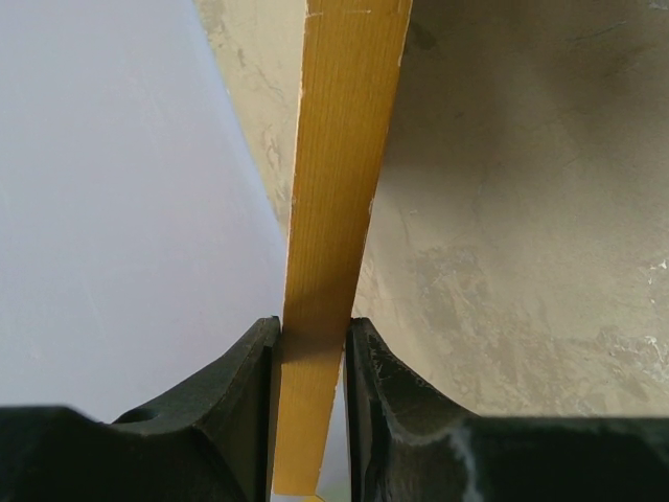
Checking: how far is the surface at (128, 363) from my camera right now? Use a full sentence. The distance from the camera to the surface at (128, 363) comes out to 49.9 centimeters.
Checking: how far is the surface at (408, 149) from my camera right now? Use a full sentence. The distance from the camera to the surface at (408, 149) comes out to 36.5 centimeters.
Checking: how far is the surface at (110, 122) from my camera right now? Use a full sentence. The distance from the camera to the surface at (110, 122) comes out to 55.7 centimeters.
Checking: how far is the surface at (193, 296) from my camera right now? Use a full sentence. The distance from the camera to the surface at (193, 296) comes out to 55.1 centimeters.
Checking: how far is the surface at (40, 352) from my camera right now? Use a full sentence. The distance from the camera to the surface at (40, 352) comes out to 46.3 centimeters.
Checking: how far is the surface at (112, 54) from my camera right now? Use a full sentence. The distance from the camera to the surface at (112, 54) comes out to 57.9 centimeters.
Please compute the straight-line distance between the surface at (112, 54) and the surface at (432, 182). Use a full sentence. The distance separating the surface at (112, 54) and the surface at (432, 182) is roughly 47.1 centimeters.
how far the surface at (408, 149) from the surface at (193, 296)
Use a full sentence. The segment joining the surface at (408, 149) and the surface at (193, 296) has a length of 32.8 centimeters.
